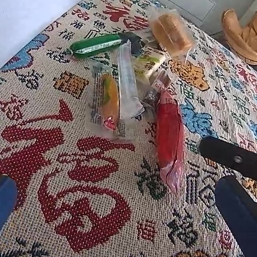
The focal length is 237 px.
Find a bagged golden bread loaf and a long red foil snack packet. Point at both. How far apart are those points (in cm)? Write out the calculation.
Bagged golden bread loaf: at (171, 30), depth ≈ 39.0 cm
Long red foil snack packet: at (171, 137), depth ≈ 23.1 cm
Offset across the image ≈ 17.2 cm
Depth offset = 39.0 - 23.1 = 15.9 cm
Total distance = √(offset across the image² + depth offset²) = √(17.2² + 15.9²) = 23.4 cm
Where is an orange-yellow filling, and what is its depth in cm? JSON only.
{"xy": [105, 98], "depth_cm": 24.1}
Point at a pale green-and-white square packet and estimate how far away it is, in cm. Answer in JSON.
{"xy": [150, 64], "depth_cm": 33.3}
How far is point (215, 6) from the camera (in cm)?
267.3
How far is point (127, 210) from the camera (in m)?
0.189
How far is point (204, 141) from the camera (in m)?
0.193
